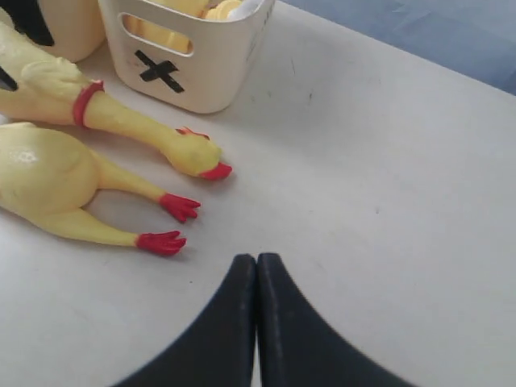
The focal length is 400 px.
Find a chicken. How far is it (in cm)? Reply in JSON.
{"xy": [51, 173], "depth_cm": 34.5}
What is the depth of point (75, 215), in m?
0.37
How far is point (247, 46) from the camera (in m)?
0.43
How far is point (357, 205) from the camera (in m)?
0.47
